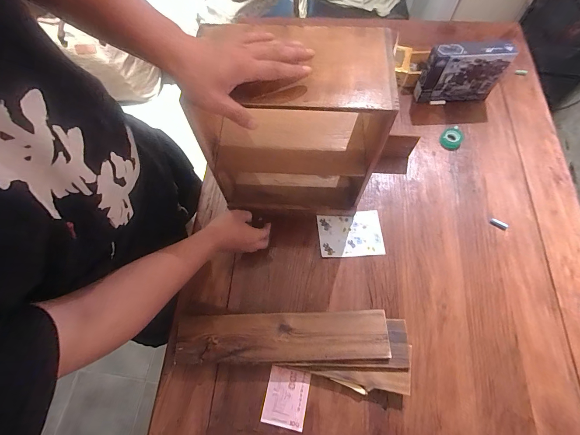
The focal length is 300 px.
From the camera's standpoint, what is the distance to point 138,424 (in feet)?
3.99

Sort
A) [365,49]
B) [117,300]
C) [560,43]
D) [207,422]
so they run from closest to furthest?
[117,300], [365,49], [207,422], [560,43]

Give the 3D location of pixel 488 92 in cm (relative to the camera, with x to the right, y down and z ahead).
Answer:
(53.2, -33.5, 80.4)

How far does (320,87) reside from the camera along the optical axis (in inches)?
16.43

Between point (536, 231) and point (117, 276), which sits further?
point (536, 231)

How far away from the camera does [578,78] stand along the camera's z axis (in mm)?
1259

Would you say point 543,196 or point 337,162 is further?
point 543,196

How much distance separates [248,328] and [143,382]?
1.02 m

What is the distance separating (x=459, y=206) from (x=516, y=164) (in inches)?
7.52

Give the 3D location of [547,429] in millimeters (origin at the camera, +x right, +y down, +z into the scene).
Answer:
(453, 373, 526)

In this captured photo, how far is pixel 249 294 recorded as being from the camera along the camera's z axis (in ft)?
2.11

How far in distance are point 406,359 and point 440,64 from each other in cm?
66.8

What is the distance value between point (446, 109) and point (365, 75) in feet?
1.65

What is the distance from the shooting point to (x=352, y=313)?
569 millimetres

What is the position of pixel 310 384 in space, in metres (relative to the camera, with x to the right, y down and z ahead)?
(0.039, 0.317, 0.570)

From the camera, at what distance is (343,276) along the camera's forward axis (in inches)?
25.56

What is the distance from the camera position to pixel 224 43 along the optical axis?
0.38 meters

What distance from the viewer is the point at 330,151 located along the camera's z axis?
0.57 m

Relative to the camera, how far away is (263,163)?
56.4 cm

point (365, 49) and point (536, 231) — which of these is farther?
point (536, 231)

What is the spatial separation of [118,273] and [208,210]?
31.8cm

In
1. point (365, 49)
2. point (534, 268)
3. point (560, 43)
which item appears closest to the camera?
point (365, 49)

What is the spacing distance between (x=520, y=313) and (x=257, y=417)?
1.834 feet
